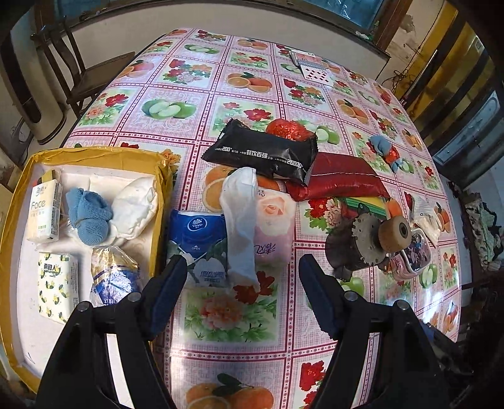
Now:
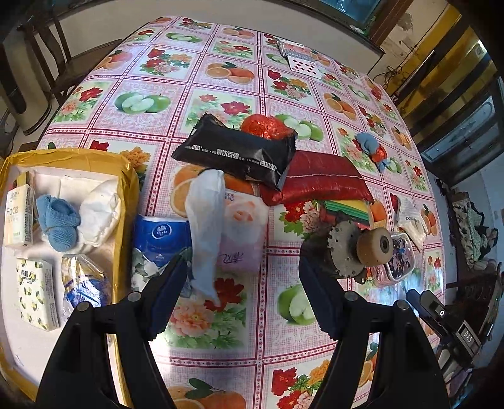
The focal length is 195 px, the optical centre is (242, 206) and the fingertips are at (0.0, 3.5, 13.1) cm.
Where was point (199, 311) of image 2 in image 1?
[231, 304]
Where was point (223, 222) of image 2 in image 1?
[256, 215]
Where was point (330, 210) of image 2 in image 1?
[351, 206]
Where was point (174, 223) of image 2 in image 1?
[210, 217]
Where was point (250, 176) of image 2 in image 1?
[278, 173]
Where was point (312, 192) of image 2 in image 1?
[335, 188]
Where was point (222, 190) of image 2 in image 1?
[256, 185]
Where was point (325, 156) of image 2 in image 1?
[343, 157]
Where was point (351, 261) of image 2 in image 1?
[373, 250]
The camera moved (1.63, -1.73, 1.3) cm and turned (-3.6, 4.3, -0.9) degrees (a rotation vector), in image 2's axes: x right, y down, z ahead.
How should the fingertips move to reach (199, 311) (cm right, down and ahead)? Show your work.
In image 1: (231, 304)
Lens distortion: too large to triangulate
Depth by eye ≈ 16.5 cm
Right of the camera ≈ -4.1 cm
Down from the camera ≈ 10.2 cm
From the fingertips = (right, down, depth) - fingertips = (-4.1, 10.2, 16.5) - (0.0, 3.5, 13.1) = (-4.1, 6.7, 3.4) cm
Would closing now pinch that exact spot? no
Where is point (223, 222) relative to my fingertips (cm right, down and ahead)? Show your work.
In image 1: (256, 215)
Lens distortion: small
Corrected for the turn = (256, 215) rotated by (3.6, -4.3, 0.9) degrees = (241, 203)
Shift in y = 203 - 222 = -19 px
Pixels from centre = 203 - 206 = -3 px
Depth = (focal length · move down - pixels from centre · move ahead) / shift = (195 · (-1.73) - (-3) · 1.3) / (-19) = (-337.35 - (-3.9)) / (-19) = -333.45 / (-19) = 17.6 cm
Right of the camera = (x - centre x) · depth / focal length = (223 - 242) · 17.6 / 195 = -1.7 cm
Down from the camera = (y - centre y) · depth / focal length = (222 - 206) · 17.6 / 195 = 1.4 cm
From the fingertips = (right, down, depth) - fingertips = (-1.7, 1.4, 17.6) - (0.0, 3.5, 13.1) = (-1.7, -2.1, 4.5) cm
Would closing now pinch that exact spot? no
